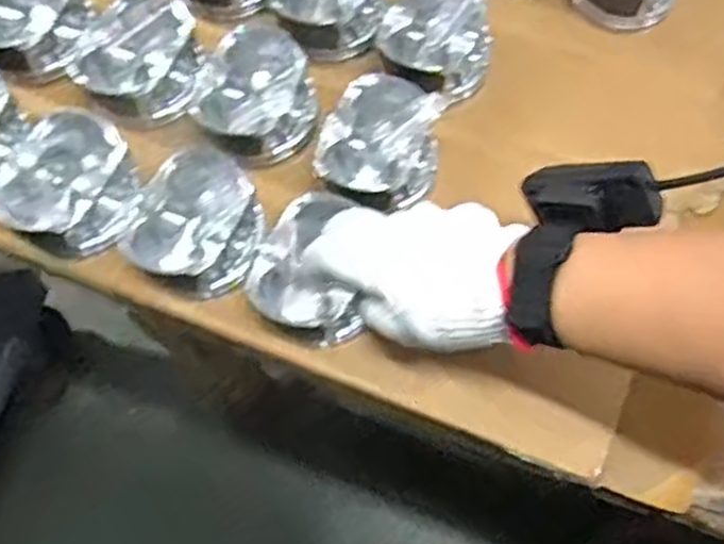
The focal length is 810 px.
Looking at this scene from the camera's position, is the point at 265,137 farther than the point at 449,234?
Yes

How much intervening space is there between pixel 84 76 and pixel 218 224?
140 millimetres

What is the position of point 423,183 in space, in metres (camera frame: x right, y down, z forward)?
(0.041, -0.058, 0.522)

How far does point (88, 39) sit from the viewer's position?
54.4 cm

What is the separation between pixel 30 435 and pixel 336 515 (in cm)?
46.4

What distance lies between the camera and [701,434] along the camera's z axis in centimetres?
47.0

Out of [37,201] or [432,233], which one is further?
[37,201]

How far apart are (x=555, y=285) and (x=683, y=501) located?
17.9 centimetres

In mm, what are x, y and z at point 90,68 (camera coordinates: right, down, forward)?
(-176, -134, 551)

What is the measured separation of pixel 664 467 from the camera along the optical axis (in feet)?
1.492

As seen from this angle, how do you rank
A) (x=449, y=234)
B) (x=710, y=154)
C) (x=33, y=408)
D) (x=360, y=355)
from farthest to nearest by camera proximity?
(x=33, y=408)
(x=710, y=154)
(x=360, y=355)
(x=449, y=234)

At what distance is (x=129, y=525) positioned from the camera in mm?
1284

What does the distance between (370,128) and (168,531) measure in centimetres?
96.2

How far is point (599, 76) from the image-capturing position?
22.85 inches

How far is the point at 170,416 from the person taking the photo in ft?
4.157

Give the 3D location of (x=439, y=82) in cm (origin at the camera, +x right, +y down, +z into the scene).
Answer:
(5.2, -12.4, 52.2)

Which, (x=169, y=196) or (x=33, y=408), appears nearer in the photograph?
(x=169, y=196)

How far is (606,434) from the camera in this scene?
46.2cm

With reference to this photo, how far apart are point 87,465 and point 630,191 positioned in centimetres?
108.2

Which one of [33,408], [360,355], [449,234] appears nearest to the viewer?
[449,234]

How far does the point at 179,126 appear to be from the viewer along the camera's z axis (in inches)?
21.96

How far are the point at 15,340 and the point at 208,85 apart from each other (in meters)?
0.783

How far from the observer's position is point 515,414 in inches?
18.66
